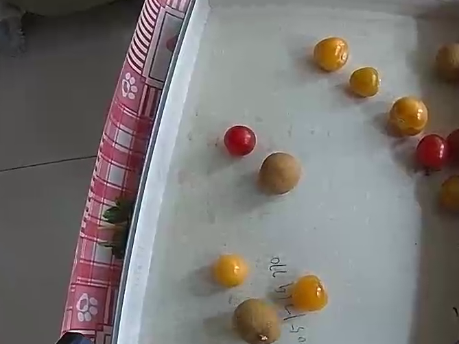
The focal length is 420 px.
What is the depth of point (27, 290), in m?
0.908
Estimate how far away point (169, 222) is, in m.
0.277
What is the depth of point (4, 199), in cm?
98.0
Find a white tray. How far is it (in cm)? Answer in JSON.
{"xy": [405, 271], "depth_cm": 24.8}
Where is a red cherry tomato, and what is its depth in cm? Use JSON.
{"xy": [241, 138], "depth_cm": 26.4}
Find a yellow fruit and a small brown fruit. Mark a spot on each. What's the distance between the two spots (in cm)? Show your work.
Yellow fruit: at (333, 51), depth ≈ 27.0 cm
Small brown fruit: at (256, 320), depth ≈ 23.4 cm
Gap across the image ≈ 17.8 cm
Depth gap = 27.0 − 23.4 = 3.6 cm
Distance = √(gap across the image² + depth gap²) = √(17.8² + 3.6²) = 18.2 cm
